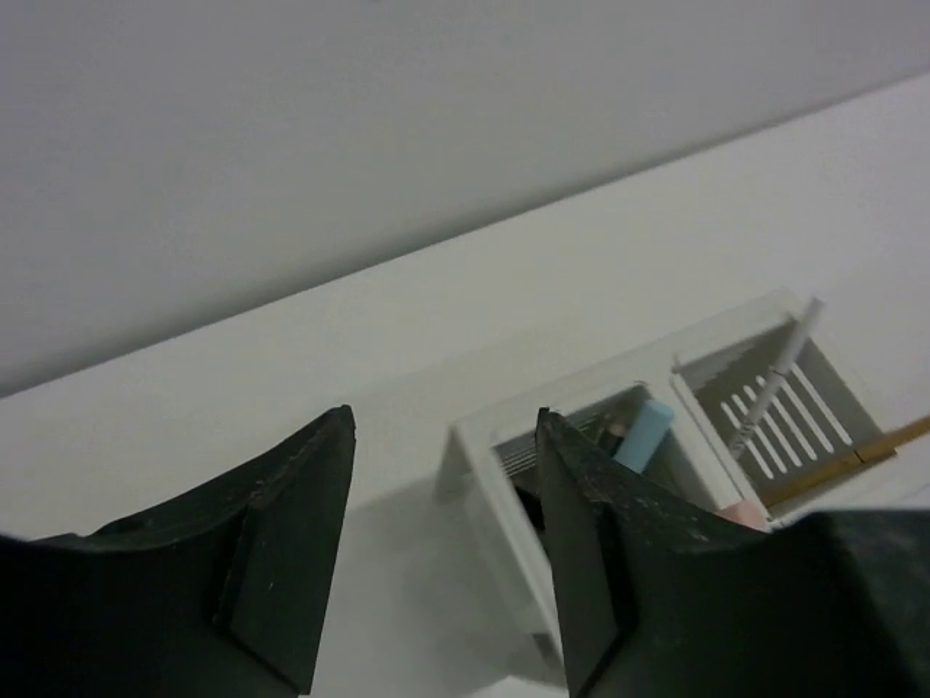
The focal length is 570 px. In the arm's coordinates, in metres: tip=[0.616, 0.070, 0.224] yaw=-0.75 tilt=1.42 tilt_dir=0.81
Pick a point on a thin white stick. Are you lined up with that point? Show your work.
Thin white stick: pixel (786, 359)
Spot straight below the gripper: (436, 569)
Gap right in the image ~ 0.171 m
Gap up in the image ~ 0.079 m
Image right, in the arm's axes = (cos(yaw), sin(yaw)) = (cos(-0.75), sin(-0.75)) = (0.732, -0.682)
Image up, in the arm's axes = (-sin(yaw), cos(yaw)) = (0.682, 0.732)
Move = gap right * image right + gap up * image up = 0.171 * (0.732, -0.682) + 0.079 * (0.682, 0.732) = (0.179, -0.059) m
Goal = tip + move = (0.616, 0.070) + (0.179, -0.059) = (0.795, 0.011) m
Distance to move = sqrt(0.179**2 + (-0.059)**2) = 0.188 m
Lined up (within 0.02 m)? 0.188 >= 0.02, so no
